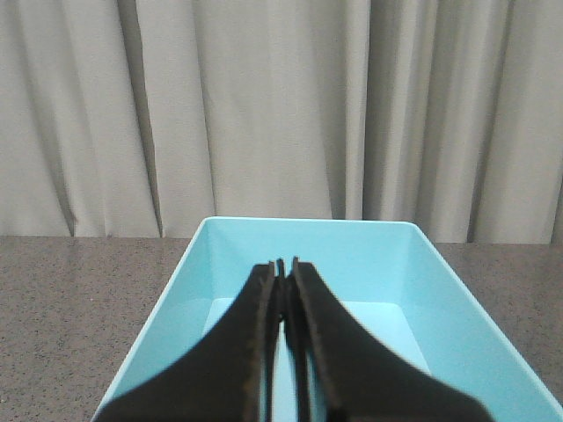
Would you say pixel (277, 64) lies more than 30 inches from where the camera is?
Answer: No
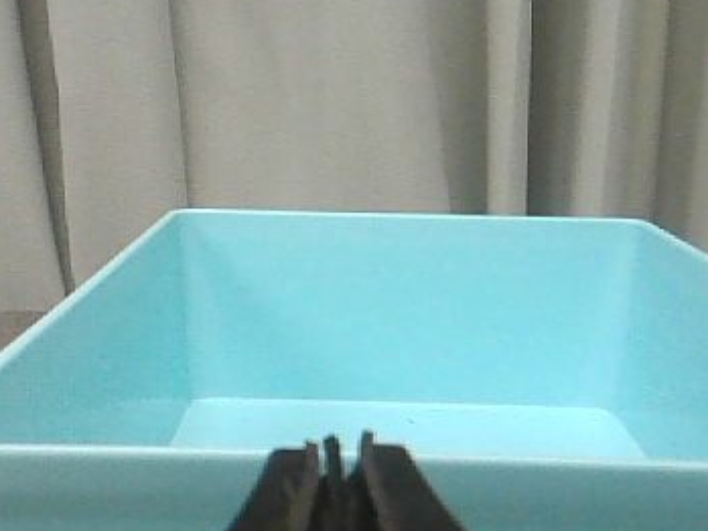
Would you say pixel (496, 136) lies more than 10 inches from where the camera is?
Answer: Yes
